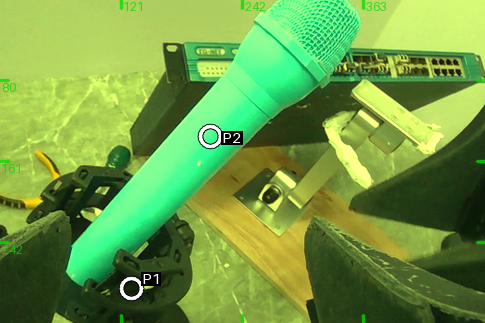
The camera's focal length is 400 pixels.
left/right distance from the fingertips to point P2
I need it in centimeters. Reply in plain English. It comes to 0.9 cm to the right.
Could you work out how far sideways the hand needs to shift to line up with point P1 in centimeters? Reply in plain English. Should be 3.5 cm to the left.
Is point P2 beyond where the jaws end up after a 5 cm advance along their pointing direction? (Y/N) Y
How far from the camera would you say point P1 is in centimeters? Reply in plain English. Close to 22.8 cm.
